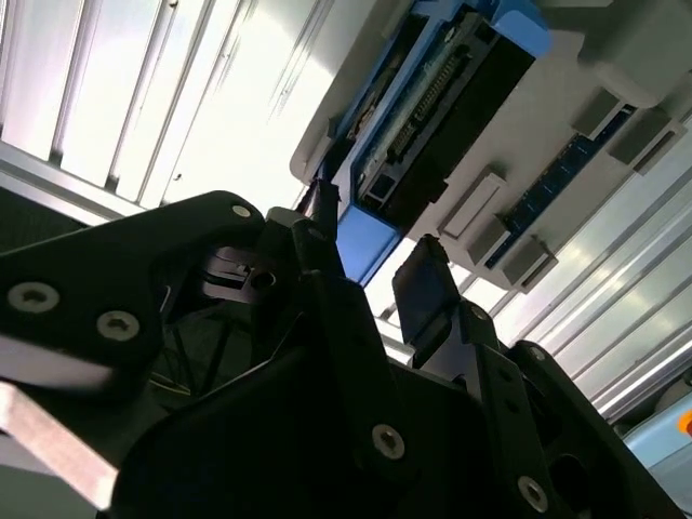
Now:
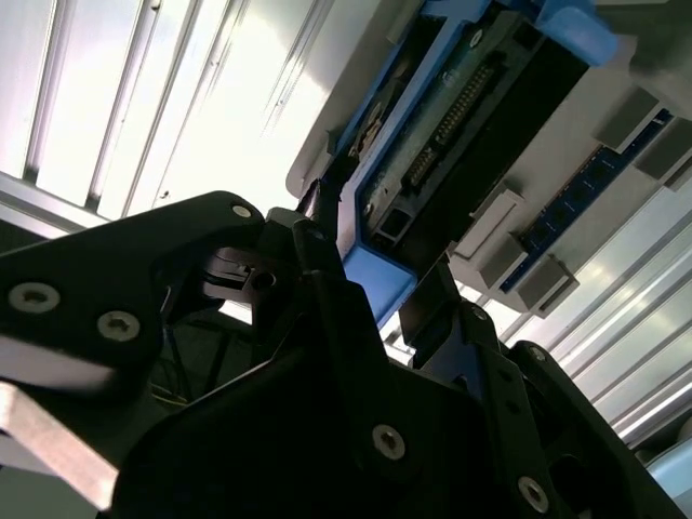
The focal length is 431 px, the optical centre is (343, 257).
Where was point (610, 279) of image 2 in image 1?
[588, 260]
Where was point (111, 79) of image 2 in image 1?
[132, 69]
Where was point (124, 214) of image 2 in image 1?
[140, 196]
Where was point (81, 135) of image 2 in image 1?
[103, 121]
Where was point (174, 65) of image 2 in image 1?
[189, 57]
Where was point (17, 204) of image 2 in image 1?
[43, 185]
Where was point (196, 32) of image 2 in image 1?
[209, 28]
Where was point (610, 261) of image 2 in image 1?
[587, 243]
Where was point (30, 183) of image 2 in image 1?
[56, 165]
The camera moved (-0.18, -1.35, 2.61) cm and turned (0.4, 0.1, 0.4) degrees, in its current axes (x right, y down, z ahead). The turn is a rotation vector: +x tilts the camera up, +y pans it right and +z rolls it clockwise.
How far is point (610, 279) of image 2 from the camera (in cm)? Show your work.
Same point in image 1: (588, 260)
Lens distortion: small
Without the rotation = (588, 260) rotated by (-0.4, -0.1, -0.4) degrees = (587, 261)
Shift in x = 587 - 610 = -23 px
Pixels from centre = 587 - 343 = 244 px
Depth = (focal length * move right - pixels from centre * move ahead) / shift = (431 * (-0.18) - 244 * 2.61) / (-23) = (-77.58 - 636.84) / (-23) = -714.42 / (-23) = 31.1 cm
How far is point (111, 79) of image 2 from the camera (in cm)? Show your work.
Same point in image 1: (132, 69)
Lens distortion: small
Without the rotation = (132, 69) rotated by (-0.4, -0.1, -0.4) degrees = (130, 74)
Shift in x = 130 - 111 = 19 px
Pixels from centre = 130 - 343 = -213 px
Depth = (focal length * move right - pixels from centre * move ahead) / shift = (431 * (-0.18) - (-213) * 2.61) / 19 = (-77.58 - (-555.93)) / 19 = 478.35 / 19 = 25.2 cm
